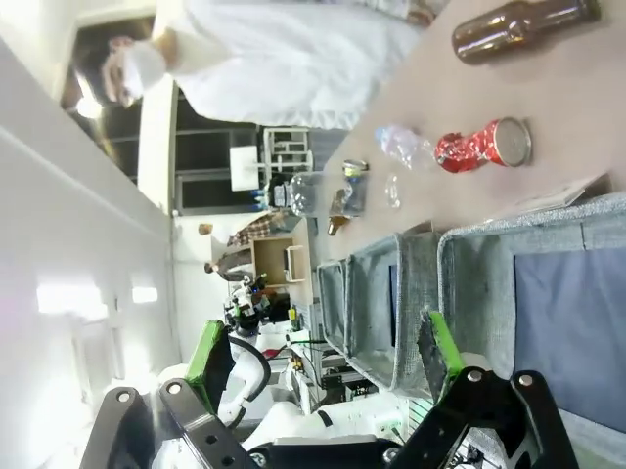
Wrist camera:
<question>Is the red can @ (484, 147) more than 40 centimeters from where the picture was taken? True or false?</question>
<answer>False.</answer>
<question>Is pixel (308, 14) more than 40 centimeters from where the picture was taken? True or false?</question>
<answer>True.</answer>
<question>Is pixel (531, 197) more than 10 centimeters from where the picture was taken? True or false?</question>
<answer>True.</answer>
<question>Is pixel (174, 144) more than 200 centimeters from where the picture was taken? True or false?</question>
<answer>True.</answer>
<question>Is pixel (468, 250) more than 70 centimeters from where the picture was taken? True or false?</question>
<answer>False.</answer>
